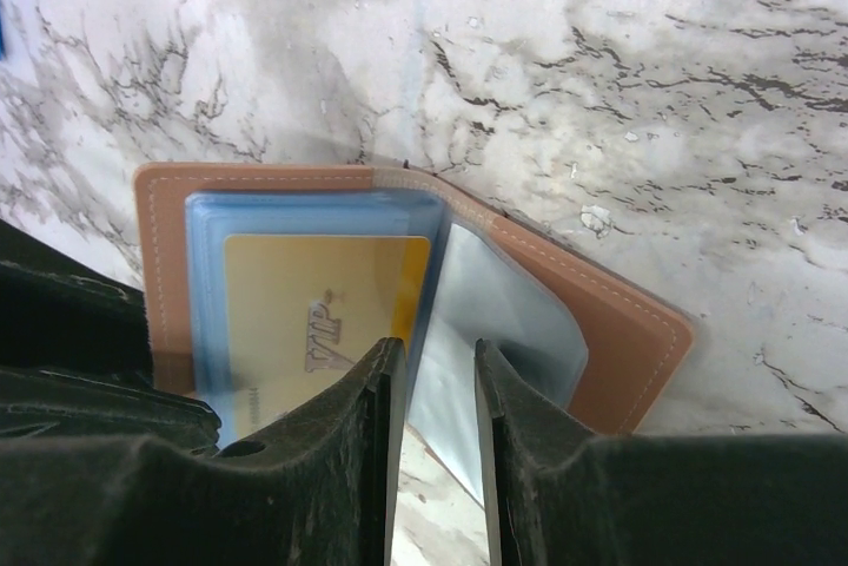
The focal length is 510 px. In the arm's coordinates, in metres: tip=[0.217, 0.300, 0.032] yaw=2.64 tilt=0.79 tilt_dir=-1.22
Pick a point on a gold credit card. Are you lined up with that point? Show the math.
Gold credit card: pixel (323, 289)
Going straight down, the gripper lands at: (464, 334)
Gap right in the picture ≈ -0.027 m
Gap up in the picture ≈ 0.020 m
Picture right, in the arm's axes = (cos(yaw), sin(yaw)) = (cos(2.64), sin(2.64)) = (-0.877, 0.481)
Picture up, in the arm's axes = (-sin(yaw), cos(yaw)) = (-0.481, -0.877)
Move = gap right * picture right + gap up * picture up = -0.027 * (-0.877, 0.481) + 0.020 * (-0.481, -0.877) = (0.014, -0.031) m
Goal = tip + move = (0.217, 0.300) + (0.014, -0.031) = (0.231, 0.269) m
Distance to move = sqrt(0.014^2 + (-0.031)^2) = 0.034 m
Lined up (within 0.02 m)? 0.034 >= 0.02, so no
